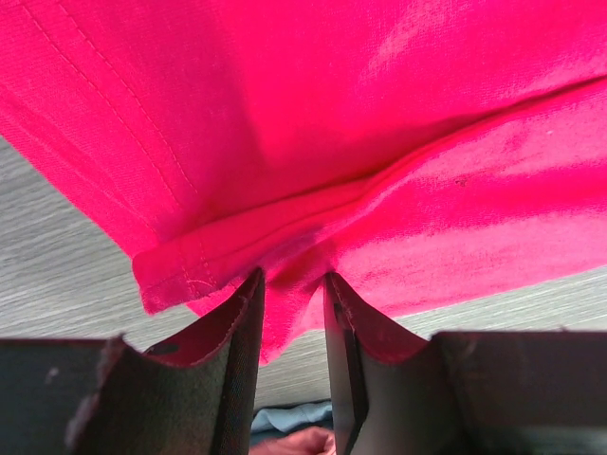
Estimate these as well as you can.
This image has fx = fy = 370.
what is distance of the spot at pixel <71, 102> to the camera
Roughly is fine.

9 centimetres

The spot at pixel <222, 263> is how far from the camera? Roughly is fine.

12 centimetres

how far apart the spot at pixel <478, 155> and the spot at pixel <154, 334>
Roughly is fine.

16 centimetres

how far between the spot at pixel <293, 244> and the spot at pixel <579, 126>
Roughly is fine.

10 centimetres

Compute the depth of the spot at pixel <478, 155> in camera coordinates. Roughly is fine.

12 centimetres

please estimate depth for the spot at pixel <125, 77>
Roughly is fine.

9 centimetres

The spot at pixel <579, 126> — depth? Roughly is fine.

11 centimetres

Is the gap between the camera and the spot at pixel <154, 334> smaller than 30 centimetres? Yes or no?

Yes

